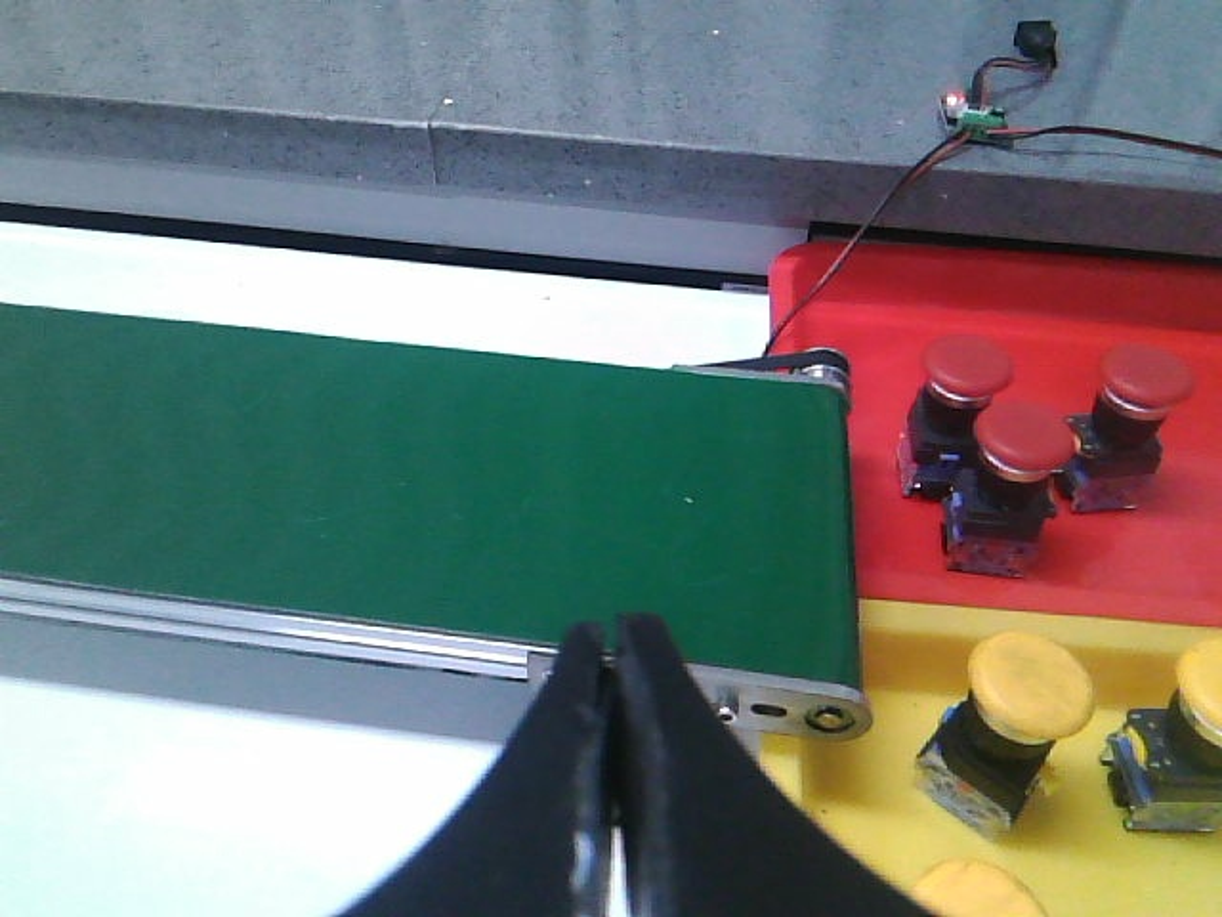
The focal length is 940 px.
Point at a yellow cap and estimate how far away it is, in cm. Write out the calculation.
Position in the image: (1033, 692)
Edges: (972, 687), (1093, 687)
Size in pixels = 1093 - 972 = 121 px
True size ≈ 3.6 cm
Distance from the camera = focal length * true size / size in pixels = 940 * 3.6 / 121 = 28.0 cm
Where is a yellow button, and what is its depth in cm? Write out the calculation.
Position in the image: (1198, 669)
Edges: (1199, 642), (1199, 723)
Size in pixels = 723 - 642 = 81 px
True size ≈ 2.6 cm
Distance from the camera = focal length * true size / size in pixels = 940 * 2.6 / 81 = 30.2 cm
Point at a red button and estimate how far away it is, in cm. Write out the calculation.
Position in the image: (969, 367)
Edges: (925, 367), (1011, 367)
Size in pixels = 1011 - 925 = 86 px
True size ≈ 3.6 cm
Distance from the camera = focal length * true size / size in pixels = 940 * 3.6 / 86 = 39.3 cm
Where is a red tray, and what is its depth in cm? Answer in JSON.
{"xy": [1148, 564], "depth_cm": 42.5}
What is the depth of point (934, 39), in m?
0.617
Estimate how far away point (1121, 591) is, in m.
0.414
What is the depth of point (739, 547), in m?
0.346
